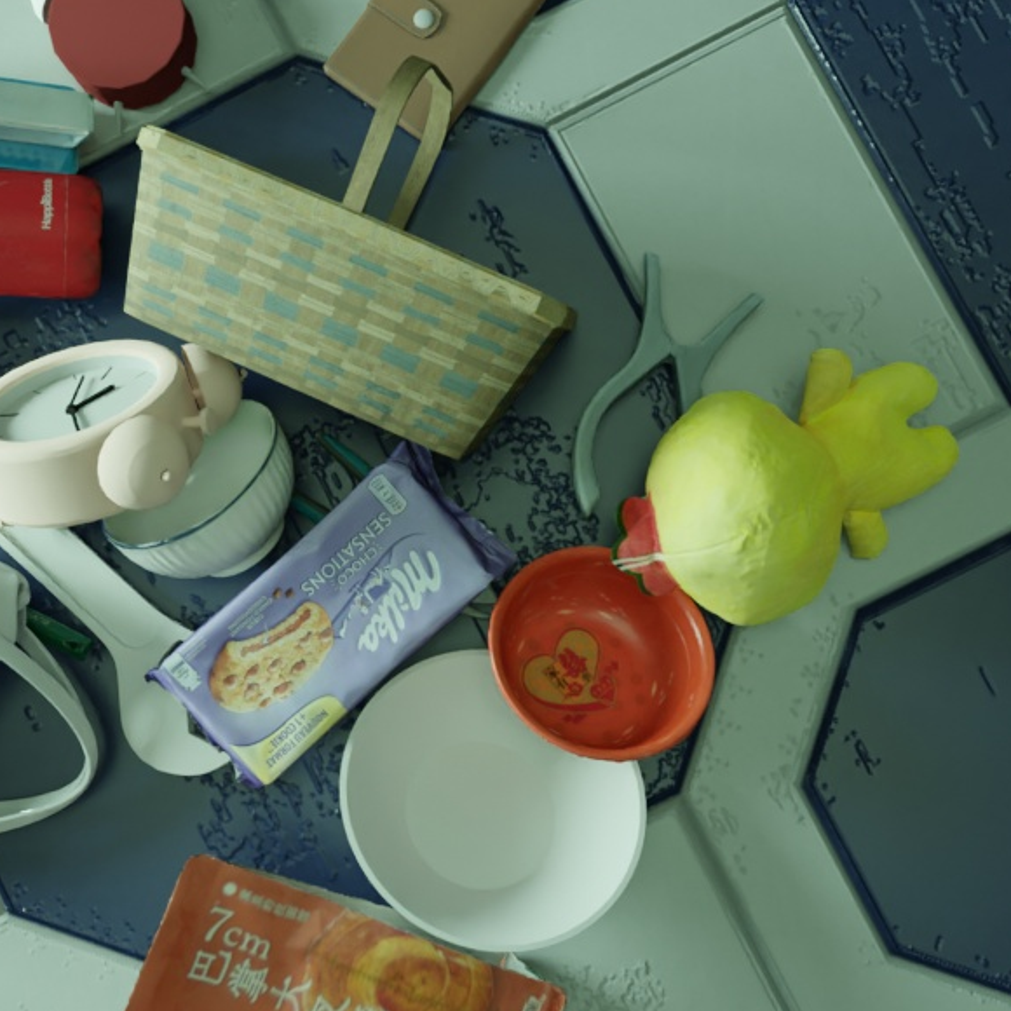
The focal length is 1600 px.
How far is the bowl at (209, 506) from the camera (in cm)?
92.7
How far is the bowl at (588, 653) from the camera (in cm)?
90.9
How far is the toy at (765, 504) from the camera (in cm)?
89.6
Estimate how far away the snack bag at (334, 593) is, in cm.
91.3
